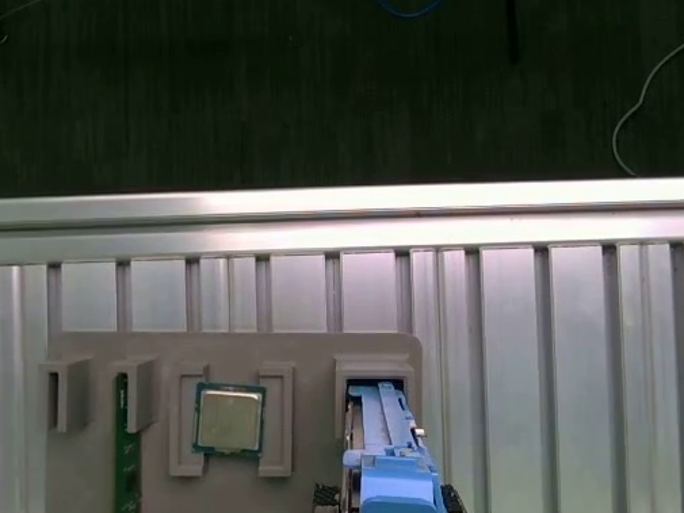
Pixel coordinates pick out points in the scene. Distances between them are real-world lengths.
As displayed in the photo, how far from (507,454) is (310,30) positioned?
3.481 ft

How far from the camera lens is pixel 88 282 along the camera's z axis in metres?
0.304

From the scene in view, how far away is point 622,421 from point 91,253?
316 millimetres

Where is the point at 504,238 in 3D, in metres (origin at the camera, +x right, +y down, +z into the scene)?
(0.093, -0.010, 0.305)

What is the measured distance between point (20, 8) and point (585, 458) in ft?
4.480

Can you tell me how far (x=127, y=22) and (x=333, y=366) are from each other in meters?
1.134

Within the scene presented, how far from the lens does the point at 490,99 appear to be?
114.5cm

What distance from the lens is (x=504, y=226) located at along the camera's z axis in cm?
30.5

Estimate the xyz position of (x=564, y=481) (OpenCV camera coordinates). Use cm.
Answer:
(12.6, 12.7, 29.3)

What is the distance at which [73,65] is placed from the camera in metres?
1.164

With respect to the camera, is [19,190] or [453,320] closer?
[453,320]

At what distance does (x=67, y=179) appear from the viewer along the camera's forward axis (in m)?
1.150

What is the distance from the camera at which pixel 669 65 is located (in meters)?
1.150

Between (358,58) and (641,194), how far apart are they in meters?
0.943

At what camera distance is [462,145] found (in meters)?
1.139

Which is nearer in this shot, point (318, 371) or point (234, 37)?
point (318, 371)

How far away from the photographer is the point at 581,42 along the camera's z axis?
1155 millimetres

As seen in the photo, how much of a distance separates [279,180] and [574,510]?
93.8 cm

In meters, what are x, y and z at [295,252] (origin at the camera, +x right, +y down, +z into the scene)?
(-0.026, -0.002, 0.305)

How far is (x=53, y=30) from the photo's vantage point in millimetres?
1169
